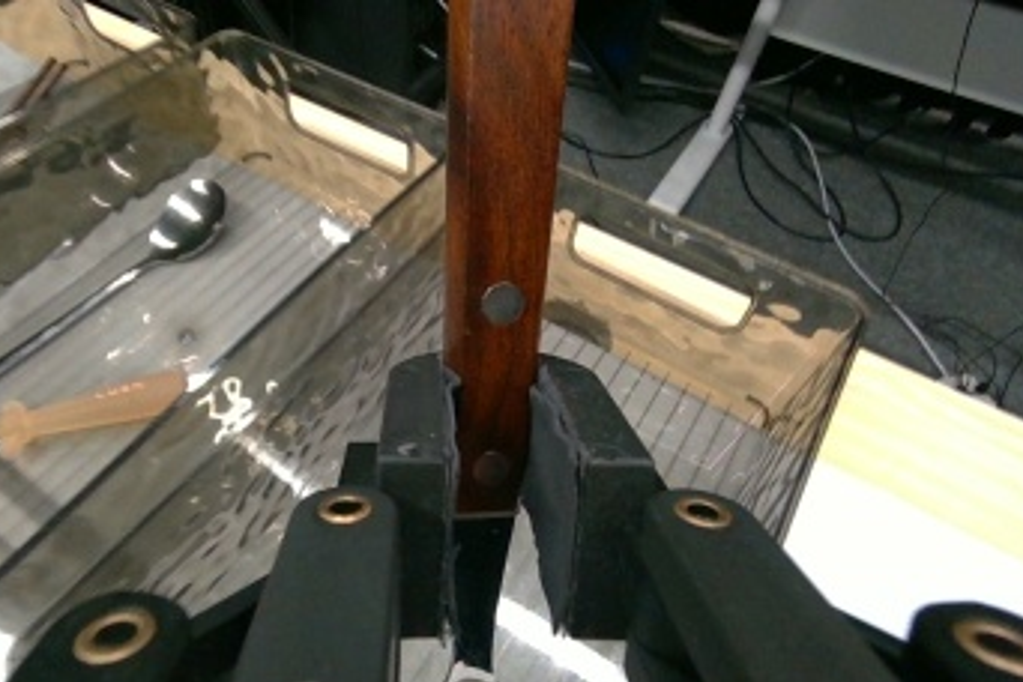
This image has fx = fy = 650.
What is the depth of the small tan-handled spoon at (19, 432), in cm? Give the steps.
Real size ~ 2.1 cm
Edge pixels: (14, 402), (22, 450)
Size in the image = sqrt((22 - 14)**2 + (450 - 402)**2) = 49 px
Depth = focal length * real size / size in the image = 650 * 2.1 / 49 = 27.9 cm
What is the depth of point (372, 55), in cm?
125.8
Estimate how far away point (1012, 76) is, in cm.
123.0
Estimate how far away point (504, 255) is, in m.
0.084
